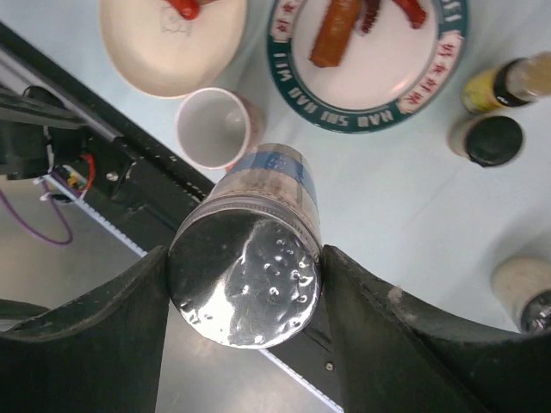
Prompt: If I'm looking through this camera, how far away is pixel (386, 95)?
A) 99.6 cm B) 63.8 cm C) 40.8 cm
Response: C

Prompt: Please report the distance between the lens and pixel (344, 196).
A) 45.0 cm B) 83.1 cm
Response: A

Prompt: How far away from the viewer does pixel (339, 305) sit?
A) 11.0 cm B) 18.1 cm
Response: A

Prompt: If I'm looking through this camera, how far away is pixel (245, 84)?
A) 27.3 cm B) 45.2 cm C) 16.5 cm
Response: B

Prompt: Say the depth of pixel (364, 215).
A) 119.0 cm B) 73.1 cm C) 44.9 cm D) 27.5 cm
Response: C

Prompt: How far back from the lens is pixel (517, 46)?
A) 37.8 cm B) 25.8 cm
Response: A

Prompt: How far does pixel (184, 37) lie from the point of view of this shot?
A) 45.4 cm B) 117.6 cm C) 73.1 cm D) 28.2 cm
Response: A

